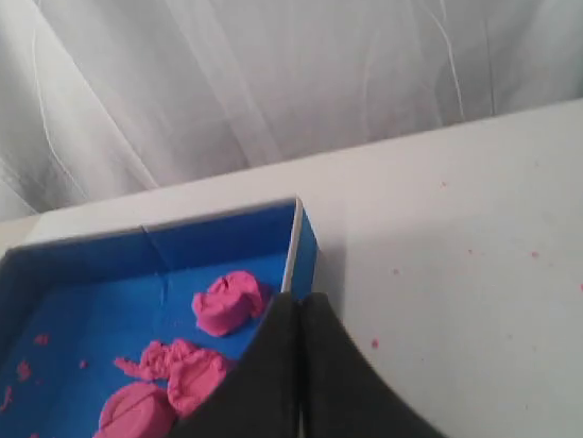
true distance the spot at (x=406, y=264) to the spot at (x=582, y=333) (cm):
18.0
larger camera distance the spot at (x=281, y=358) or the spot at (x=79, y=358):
spot at (x=79, y=358)
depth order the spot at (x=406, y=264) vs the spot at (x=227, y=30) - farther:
spot at (x=227, y=30)
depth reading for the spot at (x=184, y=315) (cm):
62.3
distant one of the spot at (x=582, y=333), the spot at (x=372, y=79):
spot at (x=372, y=79)
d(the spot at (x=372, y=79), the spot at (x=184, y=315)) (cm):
45.2
